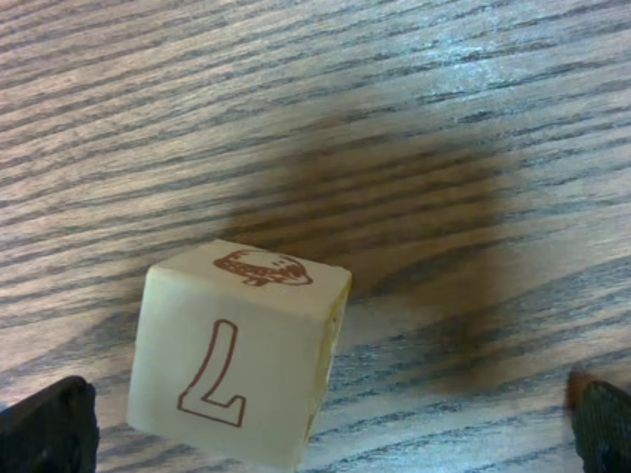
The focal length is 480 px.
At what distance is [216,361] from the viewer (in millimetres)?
79

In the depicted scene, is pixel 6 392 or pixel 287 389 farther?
pixel 6 392

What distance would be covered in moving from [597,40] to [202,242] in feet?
0.295

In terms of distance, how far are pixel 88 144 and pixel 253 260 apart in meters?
0.049

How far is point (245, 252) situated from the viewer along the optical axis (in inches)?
3.94

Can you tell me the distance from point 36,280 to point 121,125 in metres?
0.044

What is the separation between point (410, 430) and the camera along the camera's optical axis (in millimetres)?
105

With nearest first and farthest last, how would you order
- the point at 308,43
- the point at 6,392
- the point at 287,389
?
the point at 287,389 < the point at 308,43 < the point at 6,392

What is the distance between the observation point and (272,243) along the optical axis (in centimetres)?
10.6

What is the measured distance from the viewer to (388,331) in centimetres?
10.3

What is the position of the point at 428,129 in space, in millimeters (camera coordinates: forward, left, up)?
(96, -23, 22)

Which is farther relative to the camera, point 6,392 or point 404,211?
point 6,392

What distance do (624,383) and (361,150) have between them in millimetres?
72

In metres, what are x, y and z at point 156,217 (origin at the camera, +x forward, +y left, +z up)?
(0.110, 0.035, 0.004)

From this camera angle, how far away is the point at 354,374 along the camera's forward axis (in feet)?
0.348

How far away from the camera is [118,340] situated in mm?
117

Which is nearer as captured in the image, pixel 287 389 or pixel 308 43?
pixel 287 389

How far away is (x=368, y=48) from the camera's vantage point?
96 mm

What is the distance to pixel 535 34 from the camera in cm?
8.9

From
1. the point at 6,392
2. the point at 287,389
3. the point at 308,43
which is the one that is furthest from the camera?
the point at 6,392

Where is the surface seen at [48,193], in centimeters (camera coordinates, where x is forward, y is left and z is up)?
(11.5, 6.2, 1.0)

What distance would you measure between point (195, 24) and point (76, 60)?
0.094 ft

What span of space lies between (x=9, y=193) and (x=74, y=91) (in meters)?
0.030
